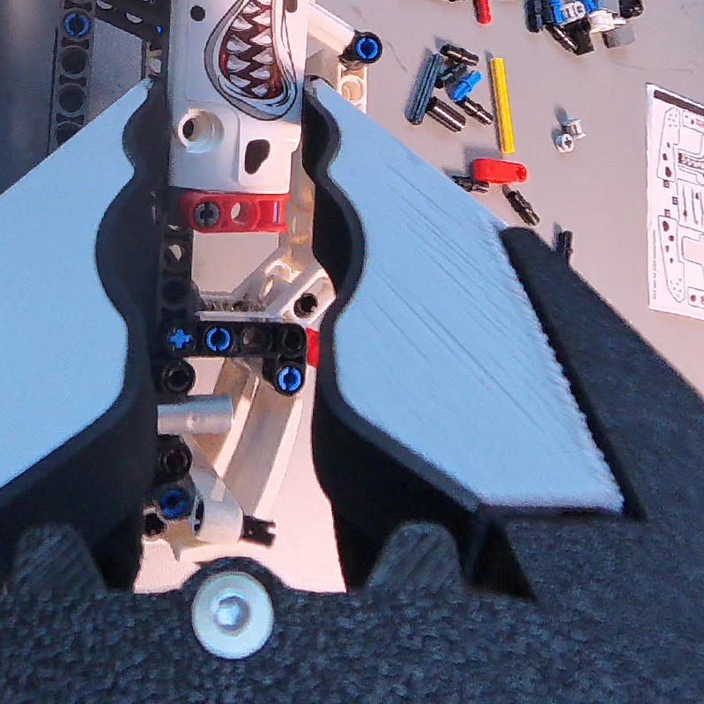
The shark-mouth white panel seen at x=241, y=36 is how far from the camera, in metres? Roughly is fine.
0.13 metres from the camera.
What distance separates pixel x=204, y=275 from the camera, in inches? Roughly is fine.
Estimated at 8 inches.
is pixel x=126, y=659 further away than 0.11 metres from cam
Nope.
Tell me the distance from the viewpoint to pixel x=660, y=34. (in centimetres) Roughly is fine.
35 centimetres, roughly.
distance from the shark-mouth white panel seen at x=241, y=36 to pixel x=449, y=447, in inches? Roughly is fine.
It comes to 4 inches.
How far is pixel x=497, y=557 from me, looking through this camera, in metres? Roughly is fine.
It's roughly 0.07 metres from the lens.
